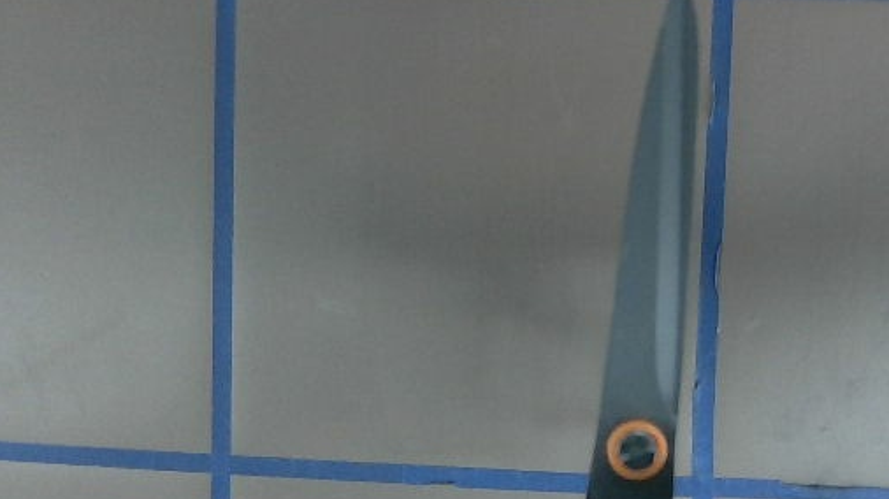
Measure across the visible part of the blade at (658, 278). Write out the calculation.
True size ≈ 1.3 cm
Edges: (616, 275), (683, 280)
Size in pixels = √((683 - 616)² + (280 - 275)²) = 67 px
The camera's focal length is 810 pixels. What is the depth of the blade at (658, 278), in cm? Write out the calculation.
Depth = focal length · true size / size in pixels = 810 · 1.3 / 67 = 15.7 cm
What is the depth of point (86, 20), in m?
0.401
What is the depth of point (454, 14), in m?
0.393
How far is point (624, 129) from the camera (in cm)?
39.3
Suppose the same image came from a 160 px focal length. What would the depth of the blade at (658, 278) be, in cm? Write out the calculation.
Depth = focal length · true size / size in pixels = 160 · 1.3 / 67 = 3.1 cm
